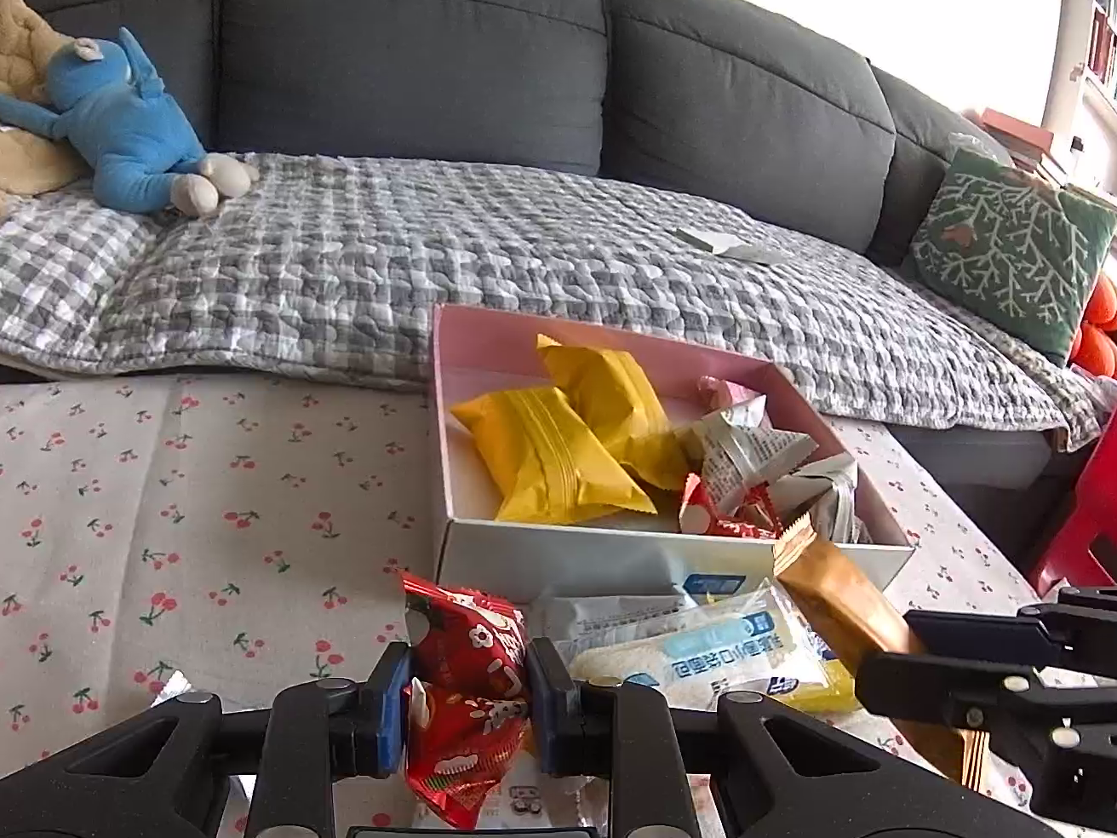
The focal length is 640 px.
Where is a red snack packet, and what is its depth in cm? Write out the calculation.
Pixel: (471, 650)
Opposite edges: (449, 689), (475, 591)
Apparent span = sqrt((475 - 449)**2 + (689 - 591)**2) = 101 px
True span ~ 2.3 cm
Distance = focal length * true span / apparent span = 640 * 2.3 / 101 = 14.6 cm
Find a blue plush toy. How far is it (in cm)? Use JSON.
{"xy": [116, 111], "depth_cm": 51.1}
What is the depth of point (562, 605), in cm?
26.0
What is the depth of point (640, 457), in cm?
32.7
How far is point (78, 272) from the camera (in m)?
0.40
